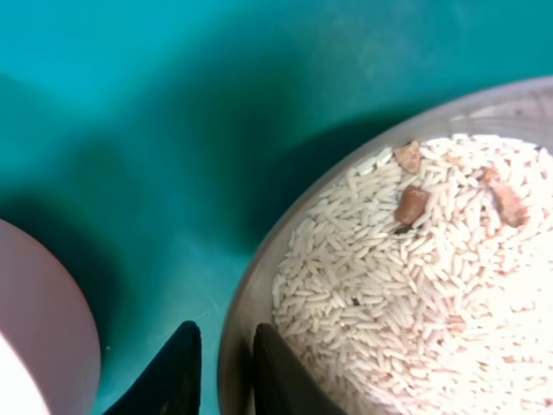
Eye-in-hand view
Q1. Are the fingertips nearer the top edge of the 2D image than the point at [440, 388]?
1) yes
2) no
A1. 1) yes

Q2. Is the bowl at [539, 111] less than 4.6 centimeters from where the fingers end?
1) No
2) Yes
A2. 1) No

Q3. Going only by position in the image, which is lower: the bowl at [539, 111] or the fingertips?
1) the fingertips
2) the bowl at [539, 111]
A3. 1) the fingertips

